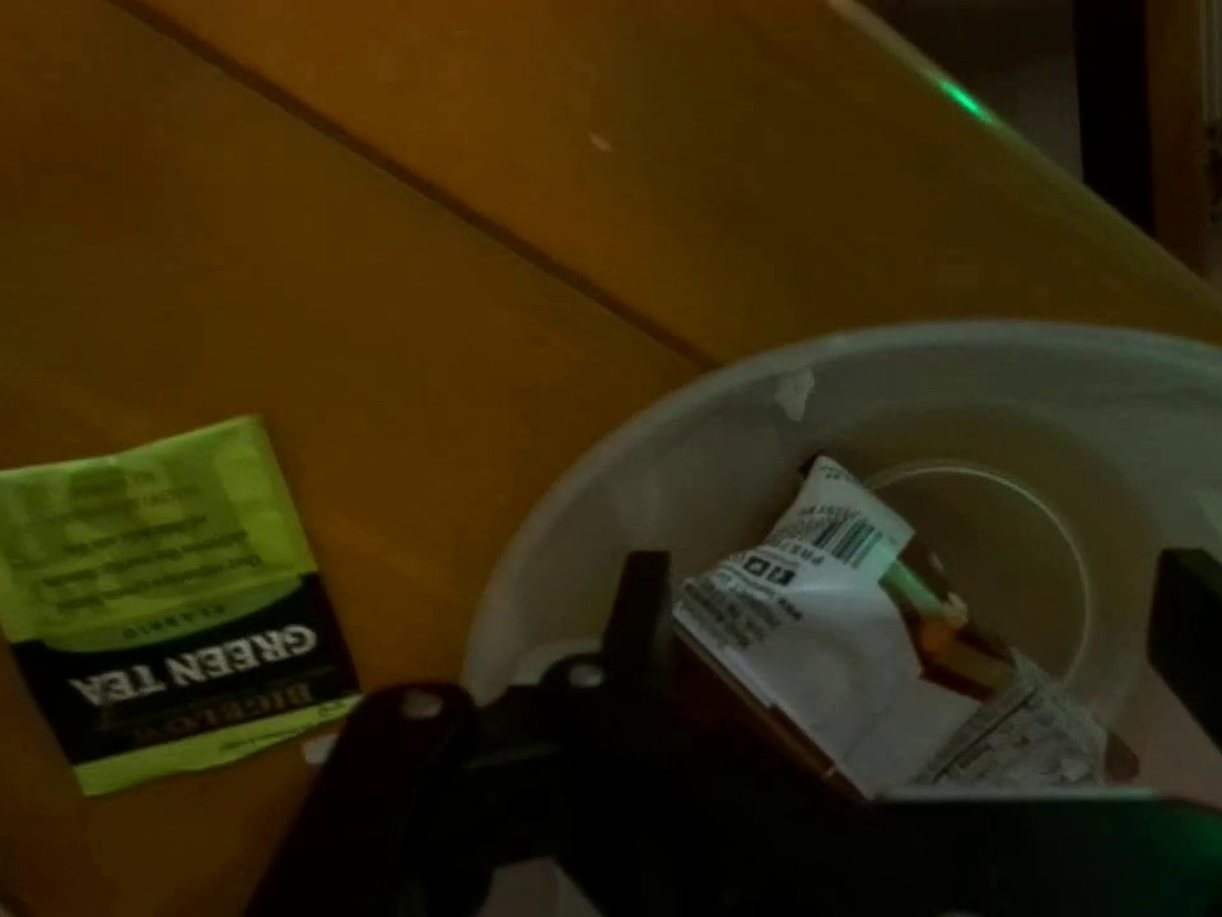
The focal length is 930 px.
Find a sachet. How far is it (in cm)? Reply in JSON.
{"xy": [162, 611], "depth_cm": 20.8}
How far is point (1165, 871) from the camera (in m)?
0.085
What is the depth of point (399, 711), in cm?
10.6
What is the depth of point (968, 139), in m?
0.217
